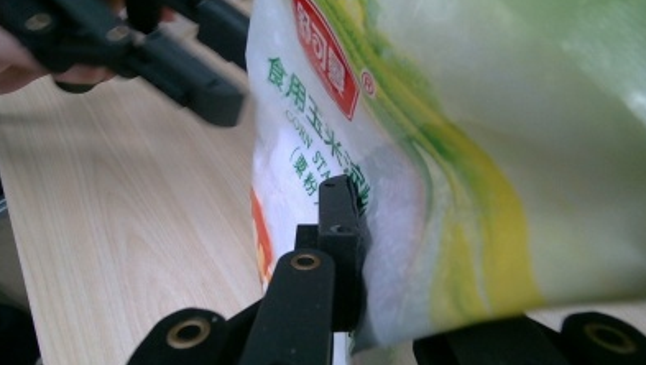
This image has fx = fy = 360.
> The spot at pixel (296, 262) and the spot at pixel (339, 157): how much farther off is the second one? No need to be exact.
Around 4 centimeters deeper.
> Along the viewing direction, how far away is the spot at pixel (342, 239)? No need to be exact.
That's 8 centimeters.
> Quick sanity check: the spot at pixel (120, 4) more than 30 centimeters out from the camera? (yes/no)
no
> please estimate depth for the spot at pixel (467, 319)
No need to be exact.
I'd say 6 centimeters.
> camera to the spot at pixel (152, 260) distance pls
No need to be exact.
Close to 22 centimeters.
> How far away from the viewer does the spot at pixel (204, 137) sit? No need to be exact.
I'd estimate 26 centimeters.
